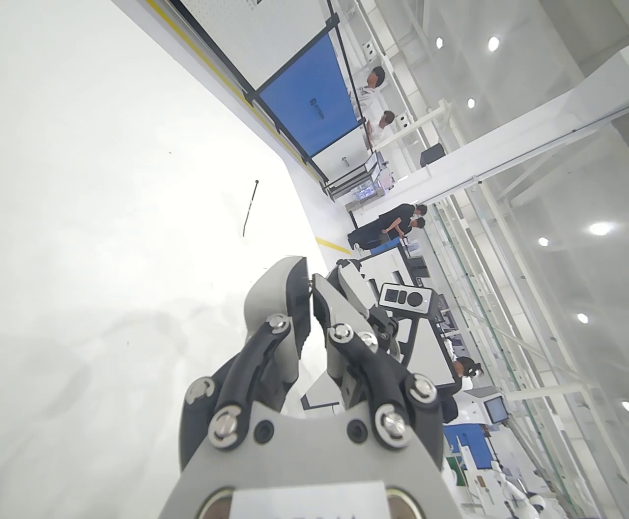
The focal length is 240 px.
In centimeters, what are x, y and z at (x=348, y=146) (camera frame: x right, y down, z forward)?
(56.2, -183.3, 320.3)

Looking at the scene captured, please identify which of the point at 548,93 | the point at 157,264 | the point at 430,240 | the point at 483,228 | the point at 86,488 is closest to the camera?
the point at 86,488

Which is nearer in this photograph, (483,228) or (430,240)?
(483,228)

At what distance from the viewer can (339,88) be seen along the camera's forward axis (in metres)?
2.23

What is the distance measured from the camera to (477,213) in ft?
12.99

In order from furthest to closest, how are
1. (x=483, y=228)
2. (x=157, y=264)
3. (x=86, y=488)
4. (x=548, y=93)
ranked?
(x=483, y=228) > (x=548, y=93) > (x=157, y=264) > (x=86, y=488)

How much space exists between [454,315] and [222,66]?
17.006ft

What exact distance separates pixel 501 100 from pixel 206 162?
447.5 cm

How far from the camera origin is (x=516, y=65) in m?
2.58

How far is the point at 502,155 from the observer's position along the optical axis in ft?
8.45

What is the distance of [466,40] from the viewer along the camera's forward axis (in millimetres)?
3132

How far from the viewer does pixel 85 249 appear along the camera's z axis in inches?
6.43

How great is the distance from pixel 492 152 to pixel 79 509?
3798 millimetres

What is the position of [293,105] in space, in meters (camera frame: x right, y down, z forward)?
(-0.166, -1.699, 2.237)

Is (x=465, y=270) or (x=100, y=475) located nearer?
(x=100, y=475)

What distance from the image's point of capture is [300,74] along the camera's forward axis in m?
1.95

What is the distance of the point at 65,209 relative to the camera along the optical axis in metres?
0.16

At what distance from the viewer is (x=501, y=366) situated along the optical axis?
13.641ft

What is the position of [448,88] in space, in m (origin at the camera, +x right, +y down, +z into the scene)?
(2.435, -3.243, 3.813)

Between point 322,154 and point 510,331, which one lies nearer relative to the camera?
point 322,154

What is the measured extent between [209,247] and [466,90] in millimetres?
5130

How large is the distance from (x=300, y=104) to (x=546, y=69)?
2.77 m

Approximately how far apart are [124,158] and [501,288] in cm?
546.0
